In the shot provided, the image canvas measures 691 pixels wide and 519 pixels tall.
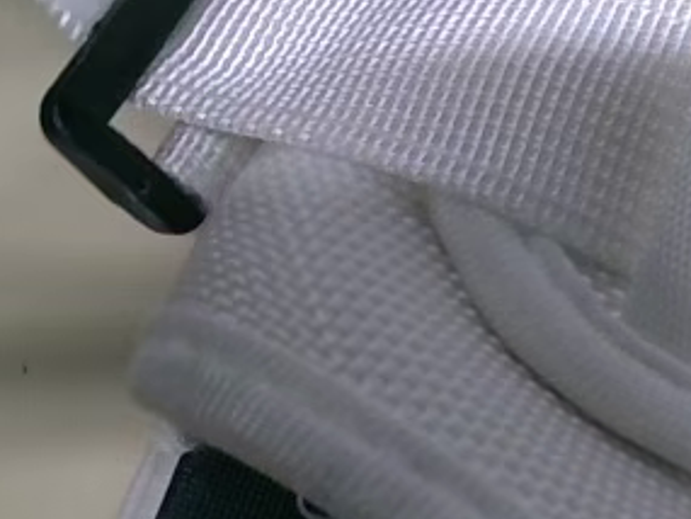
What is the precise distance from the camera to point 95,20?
8.1 cm

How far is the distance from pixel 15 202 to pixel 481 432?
8.7 cm

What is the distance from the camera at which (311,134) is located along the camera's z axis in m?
0.076

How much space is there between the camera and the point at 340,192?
0.245 feet

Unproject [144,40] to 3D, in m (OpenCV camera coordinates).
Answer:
(-0.016, -0.017, 0.080)

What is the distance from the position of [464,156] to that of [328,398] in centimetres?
2.1

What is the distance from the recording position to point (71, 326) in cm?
12.7

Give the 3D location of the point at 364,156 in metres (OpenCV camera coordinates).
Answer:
(0.002, -0.008, 0.075)

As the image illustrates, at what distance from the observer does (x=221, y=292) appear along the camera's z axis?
2.90 inches

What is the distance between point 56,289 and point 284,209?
6.4 cm

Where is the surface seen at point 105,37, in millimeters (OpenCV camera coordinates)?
(-19, -17, 79)

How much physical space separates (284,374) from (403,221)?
0.58 inches

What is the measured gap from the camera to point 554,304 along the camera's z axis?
0.230 ft

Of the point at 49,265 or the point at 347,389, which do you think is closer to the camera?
the point at 347,389

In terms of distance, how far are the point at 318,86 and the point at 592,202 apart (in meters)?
0.023

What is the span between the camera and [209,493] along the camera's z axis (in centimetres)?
8.9

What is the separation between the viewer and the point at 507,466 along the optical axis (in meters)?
0.067

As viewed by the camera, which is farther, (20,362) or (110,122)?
(20,362)

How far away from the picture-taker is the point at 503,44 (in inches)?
2.93

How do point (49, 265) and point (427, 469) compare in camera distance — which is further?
point (49, 265)

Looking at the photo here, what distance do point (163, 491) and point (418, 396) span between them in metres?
0.034
